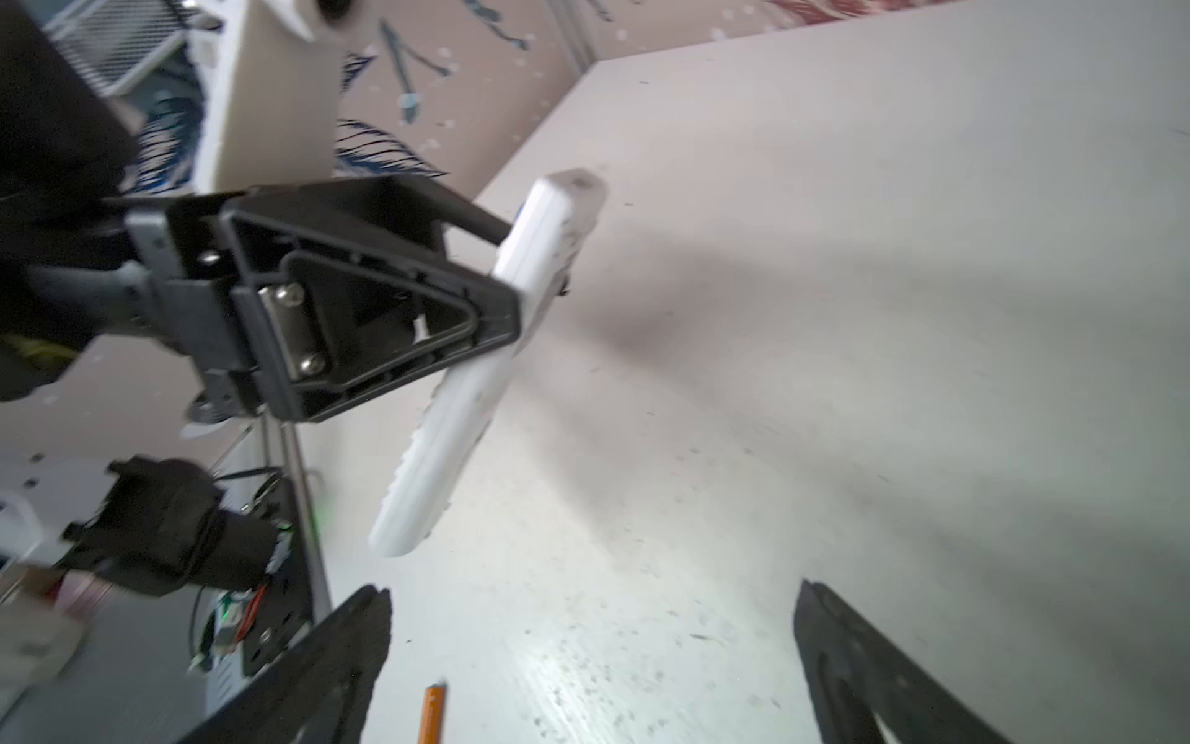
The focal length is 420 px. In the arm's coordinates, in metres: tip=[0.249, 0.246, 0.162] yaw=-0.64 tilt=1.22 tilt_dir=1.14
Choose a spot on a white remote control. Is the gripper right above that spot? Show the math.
White remote control: at (555, 221)
Where the gripper would land: (742, 672)
Offset right in the image ≈ 0.008 m (as if seen from straight overhead; perspective puts the point's pixel left of the landing spot)
Offset up in the image ≈ 0.088 m
Image right, in the arm's axes = (cos(yaw), sin(yaw)) = (cos(-0.64), sin(-0.64)) = (0.802, -0.597)
Image up, in the arm's axes = (-sin(yaw), cos(yaw)) = (0.597, 0.802)
Move = offset right * image right + offset up * image up = 0.008 * (0.802, -0.597) + 0.088 * (0.597, 0.802) = (0.059, 0.066) m
New position = tip + move = (0.249, 0.246) + (0.059, 0.066) = (0.308, 0.312) m
Distance to move = sqrt(0.059^2 + 0.066^2) = 0.089 m
Lined up (within 0.02 m)? 0.089 >= 0.02, so no
